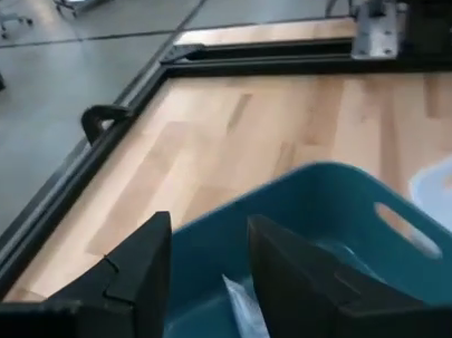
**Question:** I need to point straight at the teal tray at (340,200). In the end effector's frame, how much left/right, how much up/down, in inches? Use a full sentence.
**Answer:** The sideways and vertical offset from the gripper's axis to the teal tray at (340,200) is 4.5 inches right and 2.5 inches down.

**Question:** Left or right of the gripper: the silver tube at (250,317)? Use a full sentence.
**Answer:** To reach the silver tube at (250,317), the hand has to go right.

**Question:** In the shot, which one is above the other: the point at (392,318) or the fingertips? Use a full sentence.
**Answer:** In the shot, the fingertips are above the point at (392,318).

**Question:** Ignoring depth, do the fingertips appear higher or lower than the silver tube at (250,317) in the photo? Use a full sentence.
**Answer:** In the photo, the fingertips appear higher than the silver tube at (250,317).

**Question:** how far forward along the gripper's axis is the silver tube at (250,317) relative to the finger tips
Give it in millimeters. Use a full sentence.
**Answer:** For the fingertips to be even with the silver tube at (250,317), the arm must advance 112 millimeters.

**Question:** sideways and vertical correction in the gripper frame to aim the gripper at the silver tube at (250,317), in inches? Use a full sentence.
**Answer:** To center the silver tube at (250,317) on the tool axis, the gripper moves 1.7 inches right and 5.4 inches down.

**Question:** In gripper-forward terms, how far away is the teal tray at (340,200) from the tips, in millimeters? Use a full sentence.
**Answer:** Depth-wise, along the approach, the teal tray at (340,200) lies in front of the fingers by 151 millimeters.

